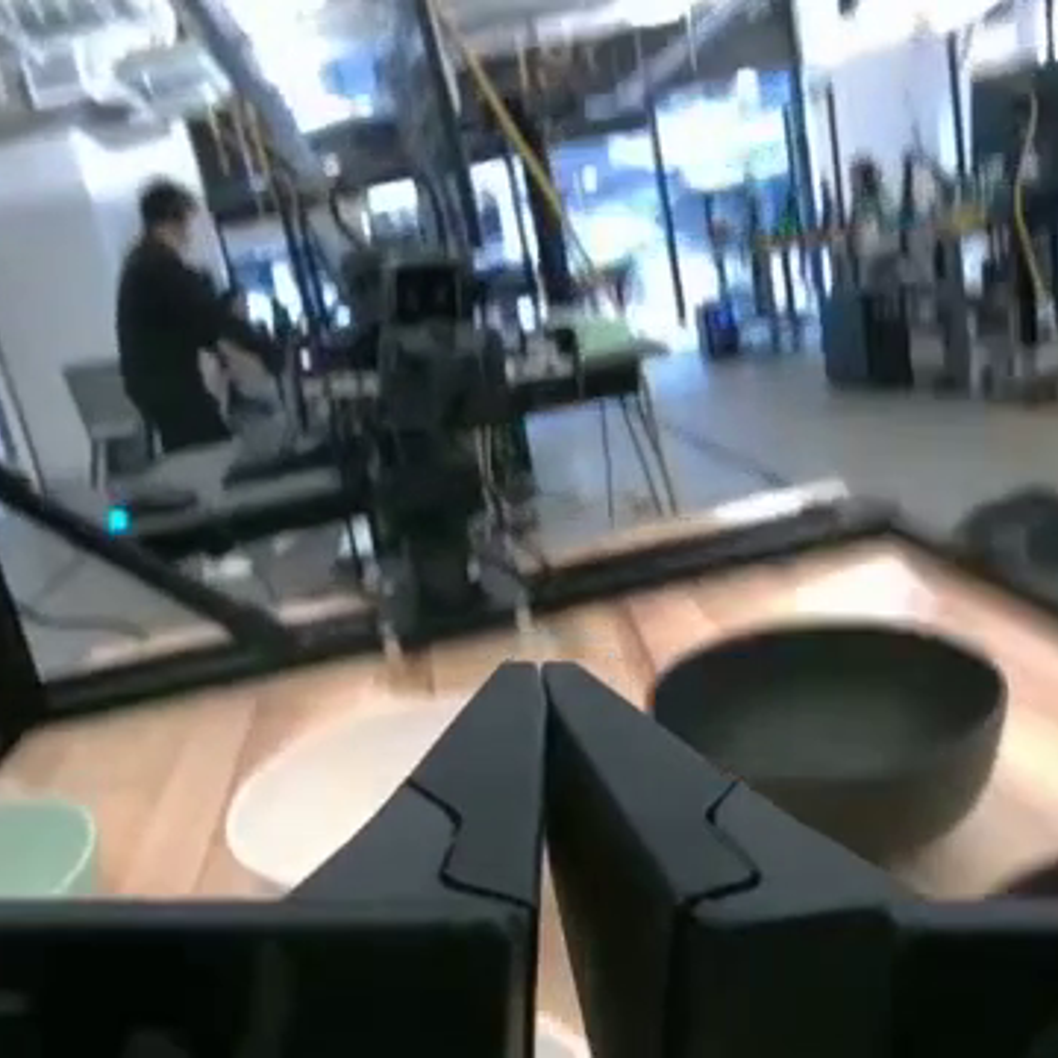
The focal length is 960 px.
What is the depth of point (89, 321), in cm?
468.6
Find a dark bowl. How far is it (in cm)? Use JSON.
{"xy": [841, 715], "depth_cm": 46.8}
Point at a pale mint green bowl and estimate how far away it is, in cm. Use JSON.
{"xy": [1, 850], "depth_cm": 47.2}
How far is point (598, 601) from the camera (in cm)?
78.1
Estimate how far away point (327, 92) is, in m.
4.56
